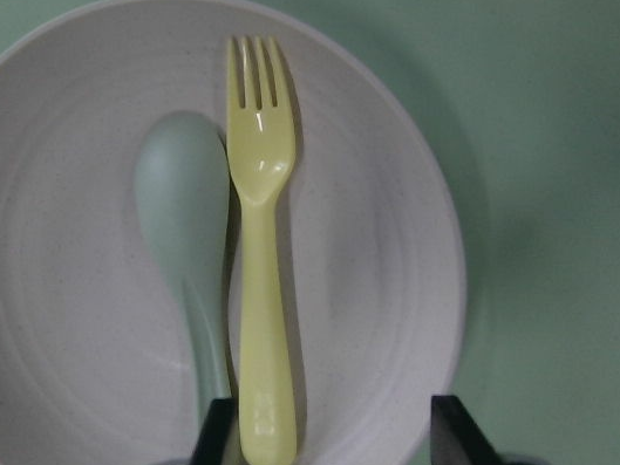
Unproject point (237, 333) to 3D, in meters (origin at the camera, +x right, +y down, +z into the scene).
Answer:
(-0.028, 0.039, 0.210)

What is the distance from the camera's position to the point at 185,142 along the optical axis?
193 millimetres

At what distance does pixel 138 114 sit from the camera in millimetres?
203

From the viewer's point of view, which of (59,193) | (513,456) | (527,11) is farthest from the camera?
(59,193)

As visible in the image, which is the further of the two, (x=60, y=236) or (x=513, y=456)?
(x=60, y=236)

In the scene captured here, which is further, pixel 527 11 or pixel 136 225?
pixel 136 225

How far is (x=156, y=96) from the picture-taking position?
201 millimetres

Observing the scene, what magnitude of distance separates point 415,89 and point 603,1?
6.8 centimetres

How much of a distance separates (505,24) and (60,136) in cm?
16.8

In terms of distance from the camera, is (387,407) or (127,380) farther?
(127,380)

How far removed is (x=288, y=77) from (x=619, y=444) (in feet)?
0.595

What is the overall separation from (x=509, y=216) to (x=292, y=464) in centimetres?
12.4

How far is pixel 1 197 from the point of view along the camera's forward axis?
0.679 ft

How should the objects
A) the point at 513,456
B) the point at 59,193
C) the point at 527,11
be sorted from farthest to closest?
the point at 59,193 > the point at 527,11 > the point at 513,456

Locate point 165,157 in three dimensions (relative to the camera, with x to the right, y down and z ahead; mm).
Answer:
(-51, -27, 191)

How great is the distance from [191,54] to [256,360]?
0.114m

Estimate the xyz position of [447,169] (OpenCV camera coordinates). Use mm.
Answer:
(50, -23, 199)

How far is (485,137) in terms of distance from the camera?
0.645ft

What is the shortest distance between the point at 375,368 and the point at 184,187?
9.6 centimetres

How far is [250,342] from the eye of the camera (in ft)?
0.654

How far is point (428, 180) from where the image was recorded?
17.5 cm

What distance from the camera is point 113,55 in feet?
0.635

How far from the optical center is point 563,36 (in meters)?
0.190
